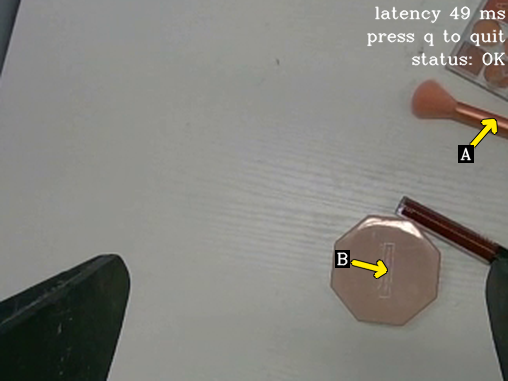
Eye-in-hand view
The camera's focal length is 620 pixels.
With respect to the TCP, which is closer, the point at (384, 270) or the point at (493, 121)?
the point at (384, 270)
